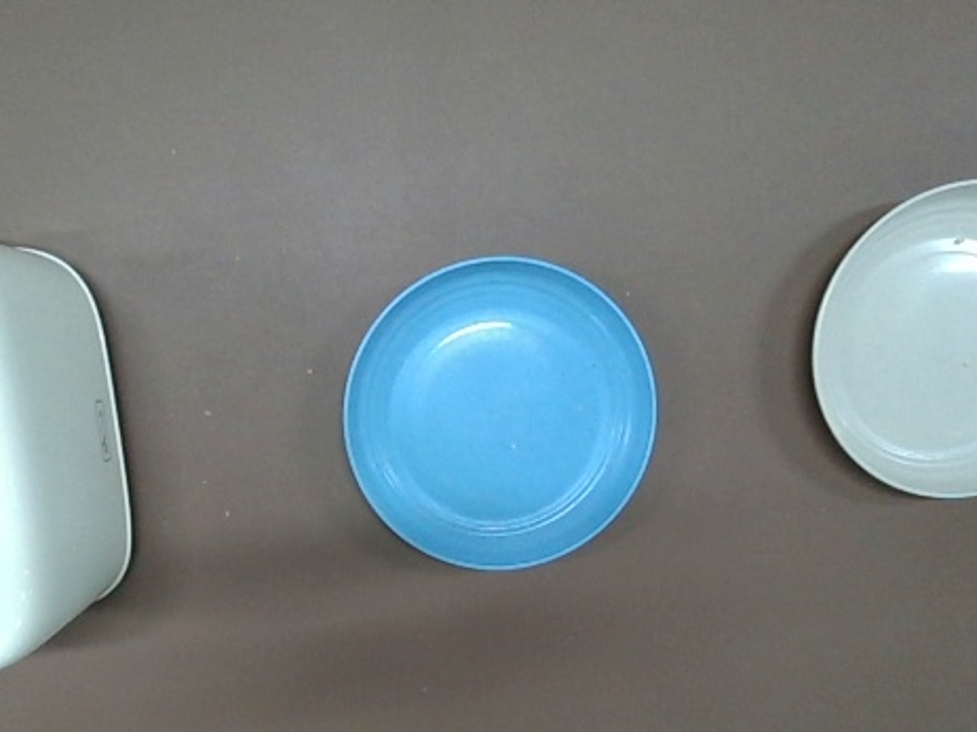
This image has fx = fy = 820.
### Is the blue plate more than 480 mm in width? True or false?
False.

